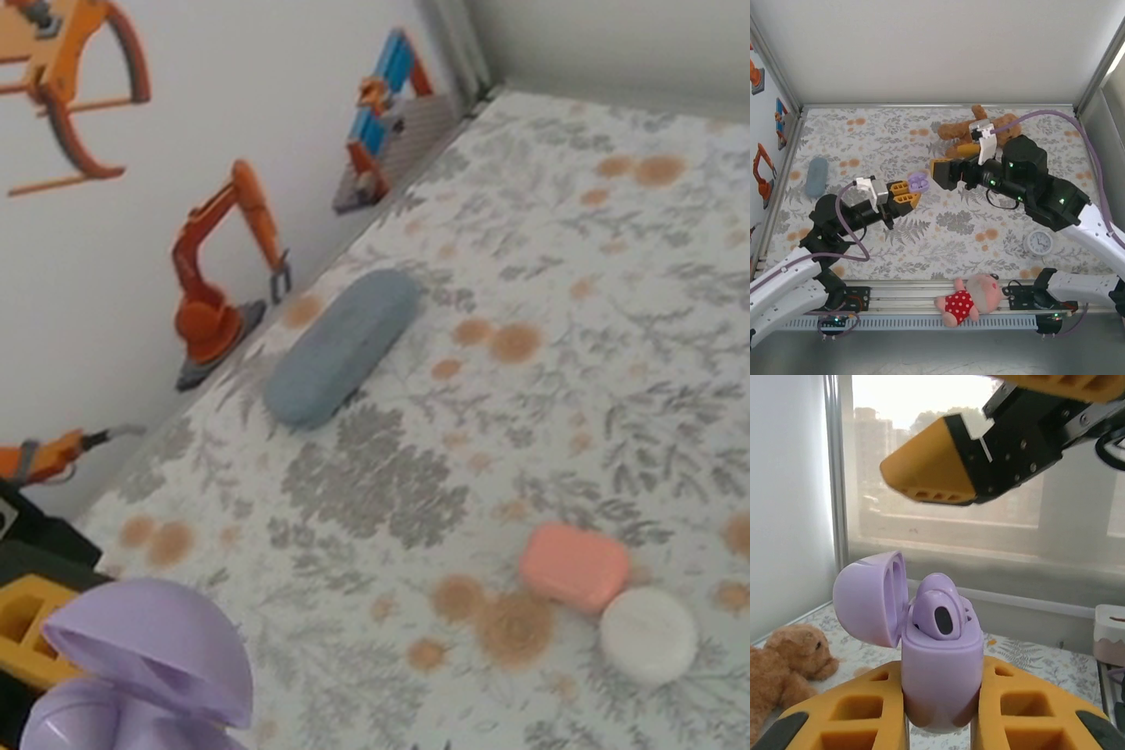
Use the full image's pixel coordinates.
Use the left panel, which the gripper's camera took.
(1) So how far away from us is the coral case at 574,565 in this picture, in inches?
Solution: 19.3 in
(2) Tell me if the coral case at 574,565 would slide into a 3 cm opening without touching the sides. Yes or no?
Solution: No
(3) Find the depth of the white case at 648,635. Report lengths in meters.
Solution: 0.446 m
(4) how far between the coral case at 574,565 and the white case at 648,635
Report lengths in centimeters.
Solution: 5.6 cm
